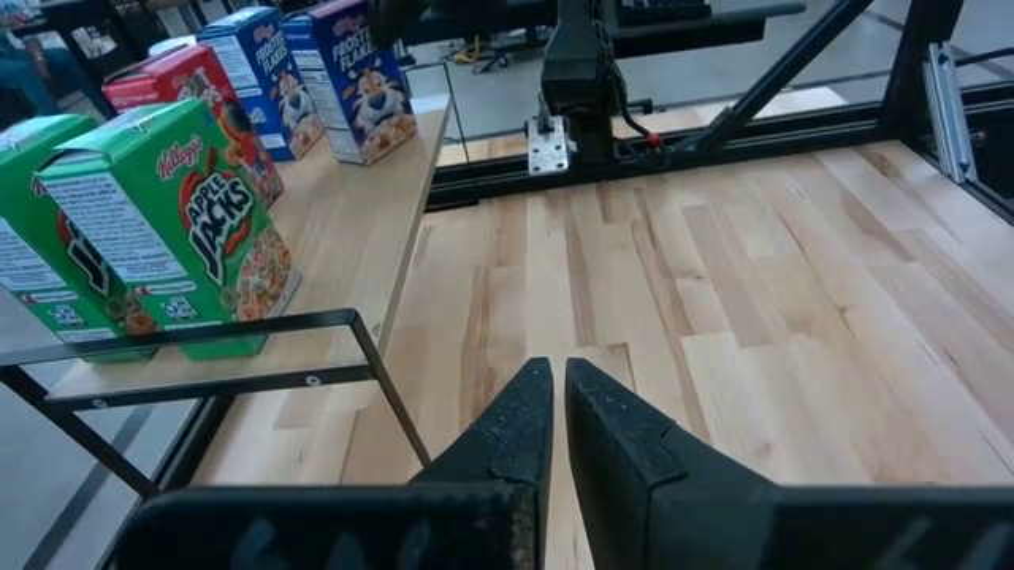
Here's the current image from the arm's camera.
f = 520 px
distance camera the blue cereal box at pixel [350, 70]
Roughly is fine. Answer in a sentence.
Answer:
The estimated depth of the blue cereal box at pixel [350, 70] from the camera is 42 cm.
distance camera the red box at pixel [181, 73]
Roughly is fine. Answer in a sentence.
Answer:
The estimated depth of the red box at pixel [181, 73] from the camera is 34 cm.
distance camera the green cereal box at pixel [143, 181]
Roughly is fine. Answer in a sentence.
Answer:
The estimated depth of the green cereal box at pixel [143, 181] from the camera is 22 cm.
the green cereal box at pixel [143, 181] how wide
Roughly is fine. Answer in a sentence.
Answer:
The width across the green cereal box at pixel [143, 181] works out to 8 cm.
